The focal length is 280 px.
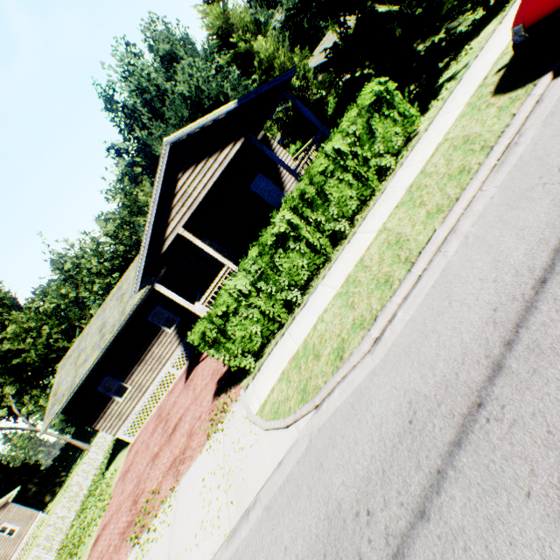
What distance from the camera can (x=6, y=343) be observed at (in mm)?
31516

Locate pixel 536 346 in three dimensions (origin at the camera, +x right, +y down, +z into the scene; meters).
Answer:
(2.65, 0.68, 2.89)

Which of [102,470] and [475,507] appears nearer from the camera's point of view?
[475,507]

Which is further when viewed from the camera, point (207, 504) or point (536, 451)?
point (207, 504)

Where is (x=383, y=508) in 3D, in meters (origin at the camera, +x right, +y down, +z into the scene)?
(1.17, 2.58, 3.16)

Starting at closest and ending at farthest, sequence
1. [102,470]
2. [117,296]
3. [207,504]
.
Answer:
[207,504] → [117,296] → [102,470]

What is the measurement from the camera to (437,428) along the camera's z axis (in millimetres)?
3199

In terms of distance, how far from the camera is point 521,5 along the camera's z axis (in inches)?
217

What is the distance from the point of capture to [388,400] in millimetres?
3963

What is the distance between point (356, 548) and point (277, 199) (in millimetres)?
16622

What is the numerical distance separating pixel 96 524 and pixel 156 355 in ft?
25.6

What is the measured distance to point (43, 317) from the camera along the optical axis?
3453 cm

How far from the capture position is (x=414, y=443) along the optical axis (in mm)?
3314

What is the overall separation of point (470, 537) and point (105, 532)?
14.5 meters

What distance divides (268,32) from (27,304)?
39.0m

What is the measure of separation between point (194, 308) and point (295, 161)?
36.3ft

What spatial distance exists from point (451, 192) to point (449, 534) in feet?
17.2

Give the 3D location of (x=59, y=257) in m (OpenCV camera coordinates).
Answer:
(-27.91, -2.82, 35.38)

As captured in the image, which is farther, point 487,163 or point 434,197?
point 434,197

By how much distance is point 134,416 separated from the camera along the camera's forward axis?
1719cm

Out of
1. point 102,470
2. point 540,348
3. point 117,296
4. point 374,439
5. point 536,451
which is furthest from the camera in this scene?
point 102,470

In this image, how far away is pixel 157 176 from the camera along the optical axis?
10.7 meters

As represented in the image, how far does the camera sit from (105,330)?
16.5 m
